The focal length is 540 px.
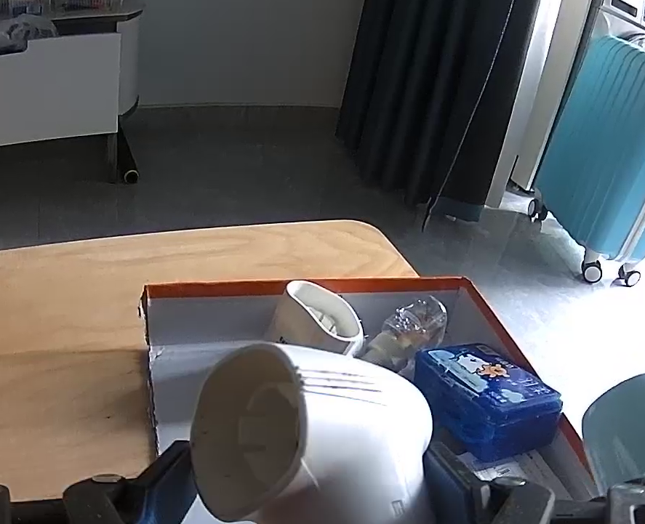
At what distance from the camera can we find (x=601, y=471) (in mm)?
138

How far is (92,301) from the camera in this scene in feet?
1.125

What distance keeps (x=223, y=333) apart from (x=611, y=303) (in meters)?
1.158

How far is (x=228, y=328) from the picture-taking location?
321 millimetres

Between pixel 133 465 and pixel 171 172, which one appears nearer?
pixel 133 465

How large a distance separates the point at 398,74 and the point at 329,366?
1.279 metres

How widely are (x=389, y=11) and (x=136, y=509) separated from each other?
143.0 centimetres

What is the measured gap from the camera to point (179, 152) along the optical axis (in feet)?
4.559

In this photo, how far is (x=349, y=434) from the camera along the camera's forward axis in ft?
0.330

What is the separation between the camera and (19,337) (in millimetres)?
302

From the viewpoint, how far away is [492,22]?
101.8 centimetres

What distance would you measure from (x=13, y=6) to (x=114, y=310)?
3.248ft

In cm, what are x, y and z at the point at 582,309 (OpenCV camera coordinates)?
(59.0, 9.5, 113.2)

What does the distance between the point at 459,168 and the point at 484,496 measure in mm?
1191

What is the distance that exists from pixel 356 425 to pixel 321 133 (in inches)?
63.02

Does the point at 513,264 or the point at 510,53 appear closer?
the point at 510,53

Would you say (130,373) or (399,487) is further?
(130,373)

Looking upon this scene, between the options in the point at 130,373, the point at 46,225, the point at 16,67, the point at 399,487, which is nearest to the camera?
the point at 399,487

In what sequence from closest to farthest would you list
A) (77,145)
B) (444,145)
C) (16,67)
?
(16,67), (444,145), (77,145)

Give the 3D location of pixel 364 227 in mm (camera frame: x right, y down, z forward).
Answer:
(38, -32, 489)

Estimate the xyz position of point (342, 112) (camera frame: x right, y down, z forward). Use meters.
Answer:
(0.061, -0.448, 1.581)

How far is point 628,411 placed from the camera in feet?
0.449

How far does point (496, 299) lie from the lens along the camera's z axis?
1093 mm
